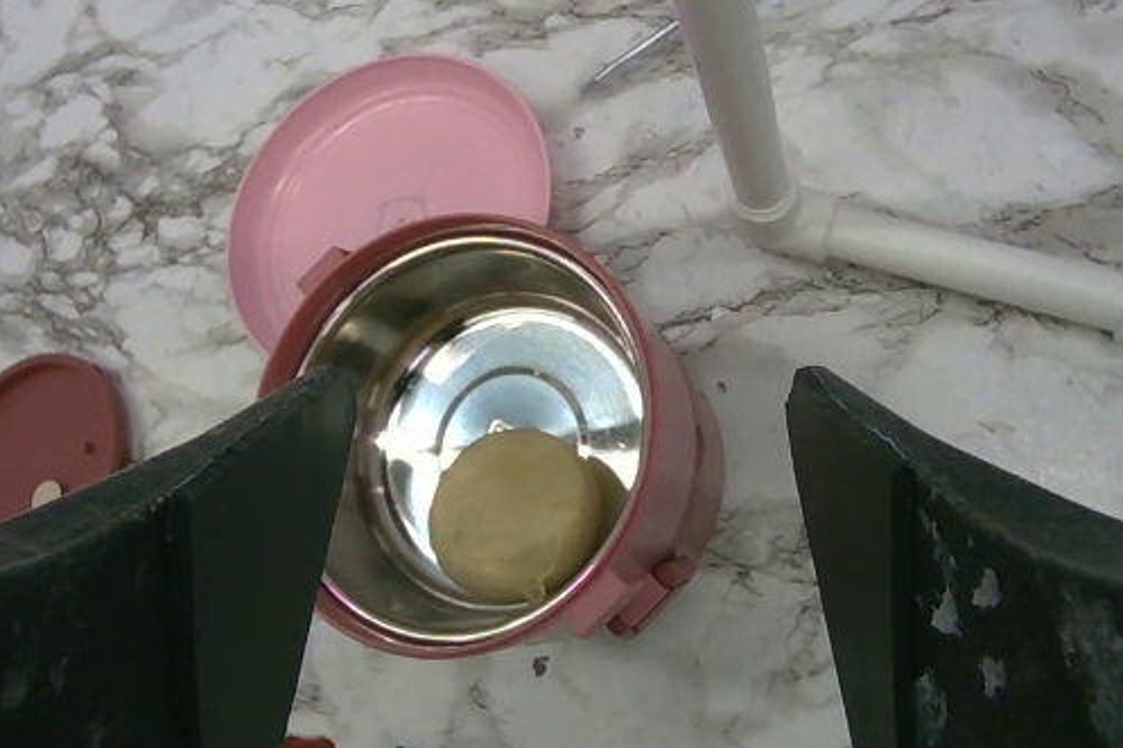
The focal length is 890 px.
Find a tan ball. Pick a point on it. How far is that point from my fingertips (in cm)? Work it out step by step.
Where the fingertips would meet: at (566, 389), depth ≈ 14.9 cm
Tan ball: at (523, 505), depth ≈ 29.4 cm
Forward = object depth - fingertip depth = 29.4 - 14.9 = 14.5 cm
Right of the fingertips ≈ -2.0 cm
Down from the fingertips ≈ 5.8 cm
Distance = √(forward² + right² + down²) = √(14.5² + (-2.0)² + 5.8²) = 15.7 cm
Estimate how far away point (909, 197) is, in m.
0.435
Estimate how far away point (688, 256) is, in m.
0.458
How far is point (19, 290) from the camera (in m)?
0.584
